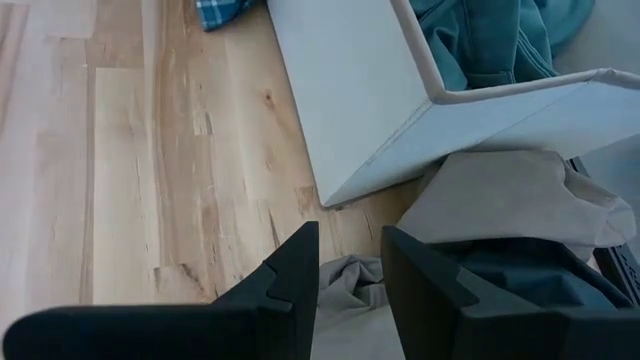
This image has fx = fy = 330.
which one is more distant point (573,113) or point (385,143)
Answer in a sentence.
Out of point (573,113) and point (385,143), the one further from the camera is point (573,113).
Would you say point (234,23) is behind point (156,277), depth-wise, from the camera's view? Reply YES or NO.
YES
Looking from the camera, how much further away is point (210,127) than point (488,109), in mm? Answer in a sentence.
Relative to the camera, point (210,127) is deeper than point (488,109) by 142 mm.
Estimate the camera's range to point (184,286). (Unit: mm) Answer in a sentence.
Point (184,286) appears at a camera distance of 280 mm.
